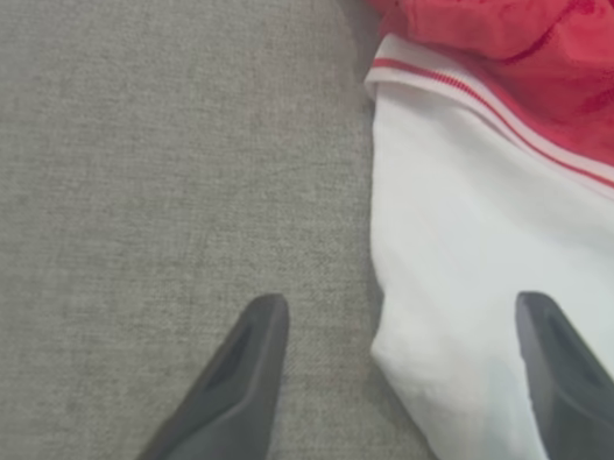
Prompt: How far is it from the surface at (360,179) over to the surface at (520,430)? I need it in millimetres.
Response: about 79 millimetres

Prompt: please estimate depth for the surface at (468,458)
I need it in millimetres.
Response: about 113 millimetres

Prompt: Distance of the surface at (16,305) relative to the surface at (468,458)? I need it in millimetres.
Response: about 98 millimetres

